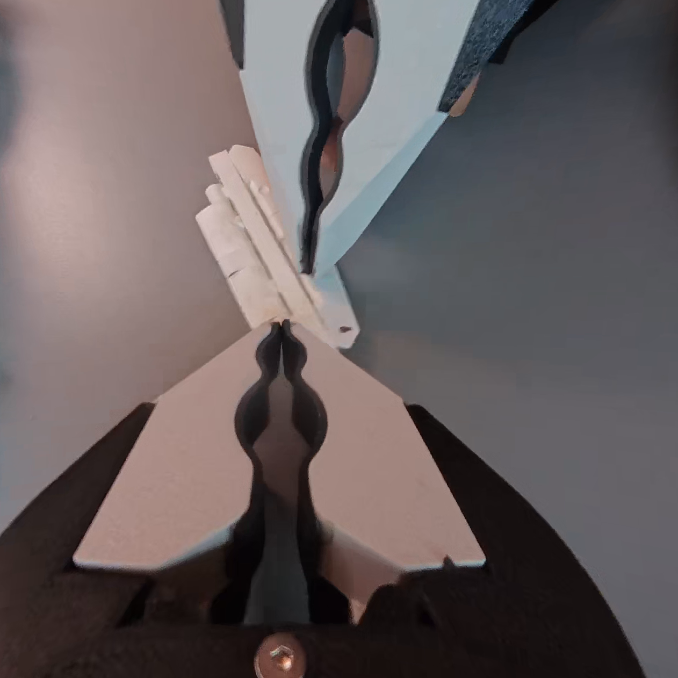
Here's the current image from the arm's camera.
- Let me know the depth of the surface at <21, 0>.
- 8.5 in
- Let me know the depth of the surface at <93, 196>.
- 7.0 in
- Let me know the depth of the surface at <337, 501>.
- 2.9 in
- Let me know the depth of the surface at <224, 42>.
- 8.4 in
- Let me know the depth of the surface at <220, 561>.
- 2.6 in
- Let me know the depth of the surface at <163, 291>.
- 6.5 in
